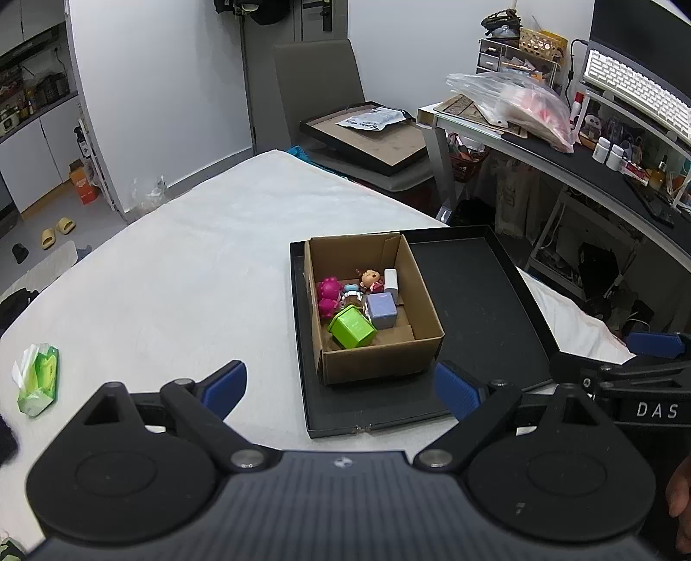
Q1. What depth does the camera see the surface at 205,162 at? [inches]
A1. 64.8 inches.

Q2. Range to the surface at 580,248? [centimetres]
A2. 82.2 centimetres.

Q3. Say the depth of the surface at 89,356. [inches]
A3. 17.3 inches.

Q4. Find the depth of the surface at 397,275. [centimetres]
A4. 52.5 centimetres.

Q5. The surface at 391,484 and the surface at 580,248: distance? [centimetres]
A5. 109.7 centimetres.

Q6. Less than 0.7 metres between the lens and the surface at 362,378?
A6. Yes.

